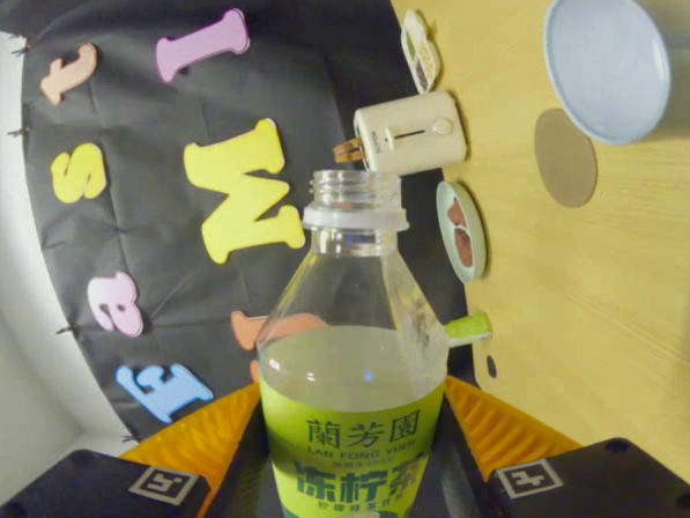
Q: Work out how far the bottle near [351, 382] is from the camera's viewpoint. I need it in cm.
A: 9.0 centimeters
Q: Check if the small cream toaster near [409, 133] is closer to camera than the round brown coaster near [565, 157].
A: No
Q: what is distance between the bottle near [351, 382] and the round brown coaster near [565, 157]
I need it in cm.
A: 36.3 centimeters
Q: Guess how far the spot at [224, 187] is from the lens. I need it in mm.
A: 925 millimeters
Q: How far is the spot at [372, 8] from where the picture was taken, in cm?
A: 73.4 centimeters
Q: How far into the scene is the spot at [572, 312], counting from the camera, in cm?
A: 39.3 centimeters
